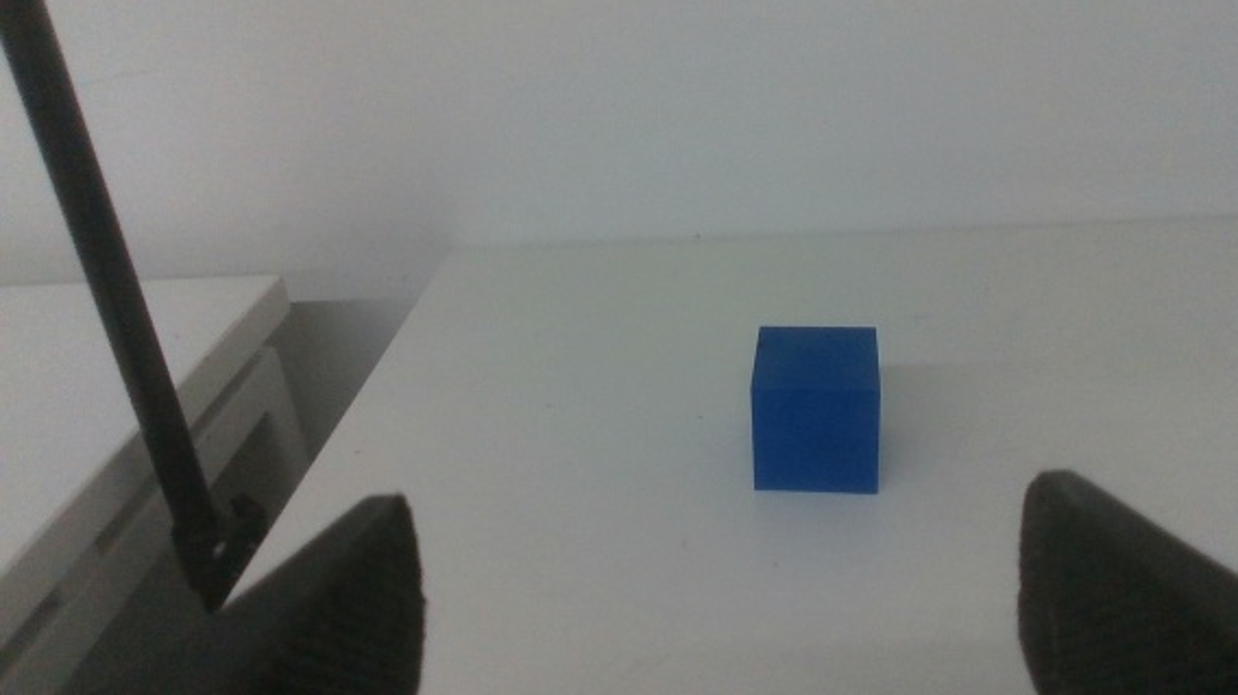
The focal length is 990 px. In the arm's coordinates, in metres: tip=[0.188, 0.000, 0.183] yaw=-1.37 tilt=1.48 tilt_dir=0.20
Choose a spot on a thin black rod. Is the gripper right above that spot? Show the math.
Thin black rod: pixel (31, 42)
Where the gripper would land: below the picture
Offset right in the picture ~ -0.254 m
Offset up in the picture ~ 0.290 m
Picture right, in the arm's axes = (cos(yaw), sin(yaw)) = (cos(-1.37), sin(-1.37)) = (0.199, -0.980)
Picture up, in the arm's axes = (-sin(yaw), cos(yaw)) = (0.980, 0.199)
Move = offset right * picture right + offset up * picture up = -0.254 * (0.199, -0.980) + 0.290 * (0.980, 0.199) = (0.234, 0.307) m
Goal = tip + move = (0.188, 0.000) + (0.234, 0.307) = (0.422, 0.307) m
Length of the move = sqrt(0.234**2 + 0.307**2) = 0.386 m
Lined up (within 0.02 m)? 0.386 >= 0.02, so no
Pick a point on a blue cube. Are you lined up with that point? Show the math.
Blue cube: pixel (816, 380)
Where the gripper would land: below the picture
Offset right in the picture ~ 0.039 m
Offset up in the picture ~ 0.242 m
Picture right, in the arm's axes = (cos(yaw), sin(yaw)) = (cos(-1.37), sin(-1.37)) = (0.199, -0.980)
Picture up, in the arm's axes = (-sin(yaw), cos(yaw)) = (0.980, 0.199)
Move = offset right * picture right + offset up * picture up = 0.039 * (0.199, -0.980) + 0.242 * (0.980, 0.199) = (0.245, 0.010) m
Goal = tip + move = (0.188, 0.000) + (0.245, 0.010) = (0.433, 0.010) m
Length of the move = sqrt(0.245**2 + 0.010**2) = 0.245 m
Lined up (within 0.02 m)? 0.245 >= 0.02, so no
